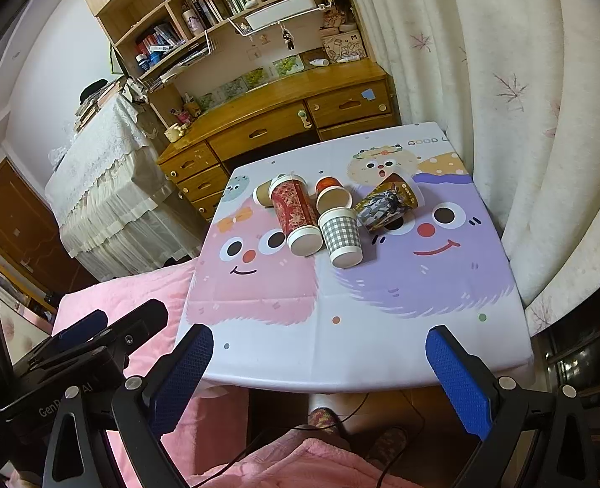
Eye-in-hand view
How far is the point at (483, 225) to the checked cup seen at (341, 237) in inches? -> Roughly 11.0 inches.
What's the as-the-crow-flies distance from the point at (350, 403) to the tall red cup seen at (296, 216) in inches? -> Roughly 32.8 inches.
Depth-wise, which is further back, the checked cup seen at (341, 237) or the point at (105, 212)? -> The point at (105, 212) is the more distant one.
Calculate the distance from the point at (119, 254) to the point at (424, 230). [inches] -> About 83.9 inches.
